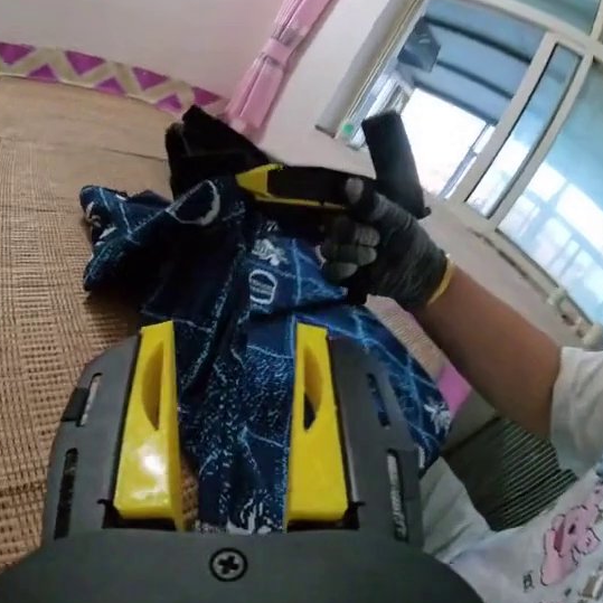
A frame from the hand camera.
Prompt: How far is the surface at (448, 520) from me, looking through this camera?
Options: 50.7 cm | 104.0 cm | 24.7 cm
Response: 50.7 cm

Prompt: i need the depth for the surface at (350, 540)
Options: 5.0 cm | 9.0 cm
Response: 5.0 cm

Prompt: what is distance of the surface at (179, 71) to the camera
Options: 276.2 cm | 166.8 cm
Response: 166.8 cm

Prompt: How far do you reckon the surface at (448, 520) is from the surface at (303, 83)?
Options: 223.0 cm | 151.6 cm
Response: 223.0 cm

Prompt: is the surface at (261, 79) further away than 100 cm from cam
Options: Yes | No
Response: Yes

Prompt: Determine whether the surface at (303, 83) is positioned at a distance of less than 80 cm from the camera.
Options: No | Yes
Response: No

